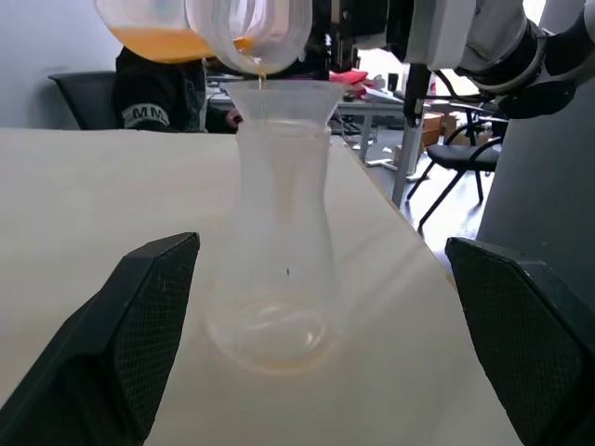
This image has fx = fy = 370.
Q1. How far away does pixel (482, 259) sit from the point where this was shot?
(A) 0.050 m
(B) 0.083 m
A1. (B) 0.083 m

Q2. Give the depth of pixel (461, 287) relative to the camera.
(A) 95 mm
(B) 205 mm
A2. (A) 95 mm

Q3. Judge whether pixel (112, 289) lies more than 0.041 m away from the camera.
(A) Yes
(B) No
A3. (A) Yes

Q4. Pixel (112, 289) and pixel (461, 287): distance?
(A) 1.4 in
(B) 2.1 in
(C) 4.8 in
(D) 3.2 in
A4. (D) 3.2 in

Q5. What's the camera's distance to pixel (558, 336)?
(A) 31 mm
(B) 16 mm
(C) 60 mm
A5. (C) 60 mm

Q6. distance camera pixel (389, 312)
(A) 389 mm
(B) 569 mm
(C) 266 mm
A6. (C) 266 mm

